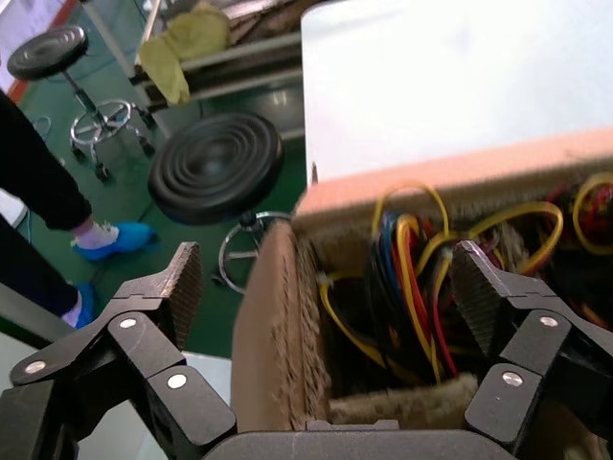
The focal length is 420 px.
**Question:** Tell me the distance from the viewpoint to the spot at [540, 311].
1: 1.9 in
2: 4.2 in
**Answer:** 2

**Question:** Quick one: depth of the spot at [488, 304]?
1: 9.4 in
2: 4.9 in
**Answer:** 2

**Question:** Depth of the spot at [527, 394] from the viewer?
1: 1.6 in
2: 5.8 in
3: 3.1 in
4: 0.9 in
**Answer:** 3

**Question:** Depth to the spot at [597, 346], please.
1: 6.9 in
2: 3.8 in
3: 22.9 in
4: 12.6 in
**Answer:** 2

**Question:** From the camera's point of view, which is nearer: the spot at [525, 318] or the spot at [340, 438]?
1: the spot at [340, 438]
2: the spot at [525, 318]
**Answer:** 1

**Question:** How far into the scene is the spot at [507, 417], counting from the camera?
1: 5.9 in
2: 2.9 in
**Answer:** 2

